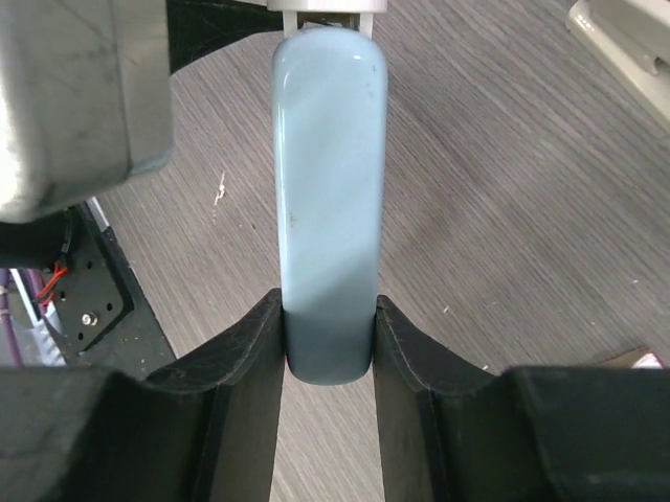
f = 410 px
1. depth from camera for the spot at pixel (x=367, y=385)
Use mm. Just the number.
232
2. depth from camera for the spot at pixel (x=421, y=365)
Use mm. Just the number.
81
3. depth from camera for the spot at pixel (x=278, y=276)
Use mm. Just the number.
258
4. depth from camera for the spot at pixel (x=376, y=52)
Use mm. Just the number.
94
5. depth from camera for the spot at pixel (x=358, y=445)
Use mm. Just the number.
232
6. depth from camera for the spot at pixel (x=361, y=190)
Use mm. Just the number.
106
7. Tell me the distance from the viewpoint to the spot at pixel (x=386, y=414). Use mm. Just the number.
103
